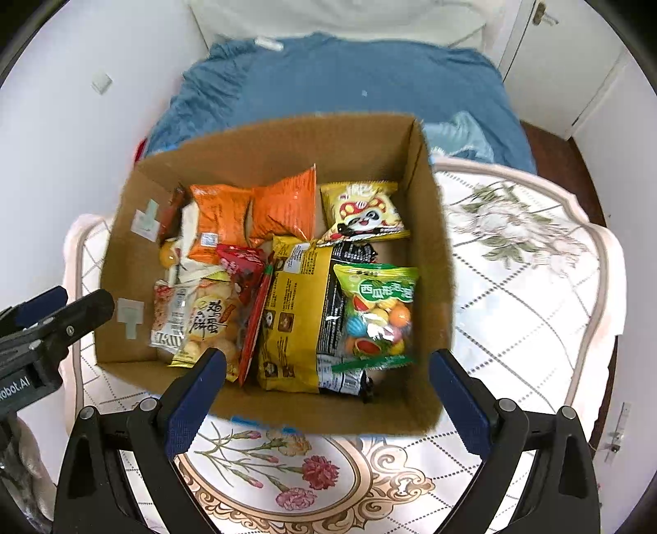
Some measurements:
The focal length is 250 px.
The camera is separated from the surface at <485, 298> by 0.202m.
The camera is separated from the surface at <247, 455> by 0.238m.
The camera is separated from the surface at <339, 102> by 0.697m.
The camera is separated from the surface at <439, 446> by 0.209m.
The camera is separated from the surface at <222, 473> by 0.227m.
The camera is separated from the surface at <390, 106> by 0.664m.
